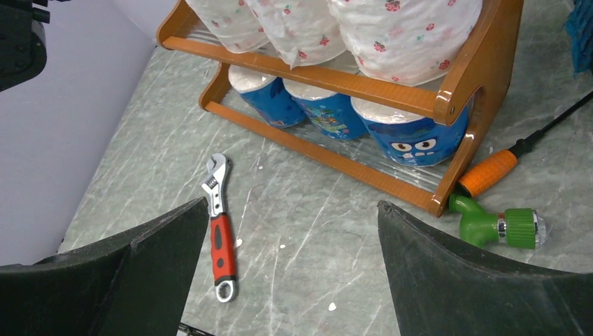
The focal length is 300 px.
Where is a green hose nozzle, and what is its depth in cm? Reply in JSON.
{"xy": [515, 227], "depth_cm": 28.3}
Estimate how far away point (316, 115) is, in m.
0.390
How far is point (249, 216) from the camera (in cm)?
47.7
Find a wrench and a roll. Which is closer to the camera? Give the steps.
Wrench: at (219, 164), depth ~ 53.6 cm
Roll: at (419, 143), depth ~ 31.4 cm
Depths: 31.4 < 53.6
Closer: roll
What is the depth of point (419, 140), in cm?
30.9
